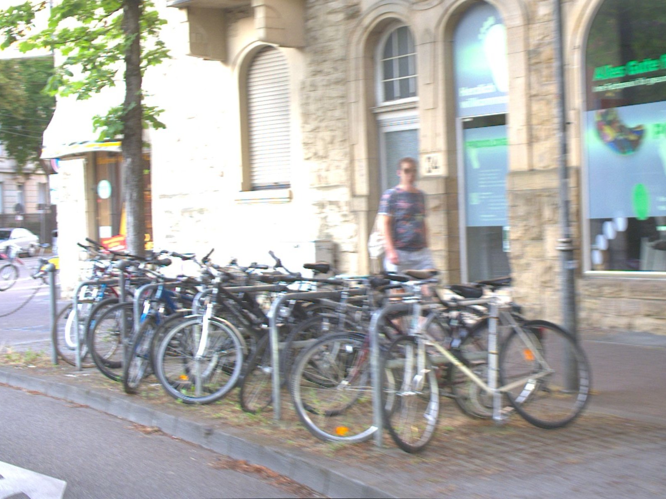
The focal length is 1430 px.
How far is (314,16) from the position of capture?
1905cm

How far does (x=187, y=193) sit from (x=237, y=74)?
2155mm

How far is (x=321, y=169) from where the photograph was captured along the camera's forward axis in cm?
1911

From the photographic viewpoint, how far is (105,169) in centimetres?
2330

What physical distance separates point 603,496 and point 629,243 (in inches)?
306

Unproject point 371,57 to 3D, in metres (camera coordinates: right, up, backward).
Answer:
(0.50, 2.43, -18.20)

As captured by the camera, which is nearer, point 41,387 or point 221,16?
point 41,387

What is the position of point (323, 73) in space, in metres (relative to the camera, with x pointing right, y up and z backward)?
(-0.13, 2.34, -19.00)

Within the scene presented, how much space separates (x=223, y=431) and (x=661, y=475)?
11.0 feet

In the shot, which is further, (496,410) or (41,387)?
(41,387)

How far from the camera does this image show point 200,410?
10.8 meters

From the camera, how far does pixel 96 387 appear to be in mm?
12634

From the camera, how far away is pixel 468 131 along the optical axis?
16907 mm

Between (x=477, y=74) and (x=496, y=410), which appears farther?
(x=477, y=74)

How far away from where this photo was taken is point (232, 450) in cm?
948

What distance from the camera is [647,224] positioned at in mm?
14656

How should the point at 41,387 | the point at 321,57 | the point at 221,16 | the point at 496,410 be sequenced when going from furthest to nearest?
1. the point at 221,16
2. the point at 321,57
3. the point at 41,387
4. the point at 496,410

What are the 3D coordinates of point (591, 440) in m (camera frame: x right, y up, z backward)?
(1.58, -1.16, -8.73)

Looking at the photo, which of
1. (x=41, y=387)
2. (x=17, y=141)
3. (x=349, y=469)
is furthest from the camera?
(x=17, y=141)

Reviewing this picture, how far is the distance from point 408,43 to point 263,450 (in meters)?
9.81

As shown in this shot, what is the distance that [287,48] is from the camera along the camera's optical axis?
19748mm

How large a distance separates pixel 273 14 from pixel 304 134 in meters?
1.71

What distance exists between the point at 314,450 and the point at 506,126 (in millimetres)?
9482
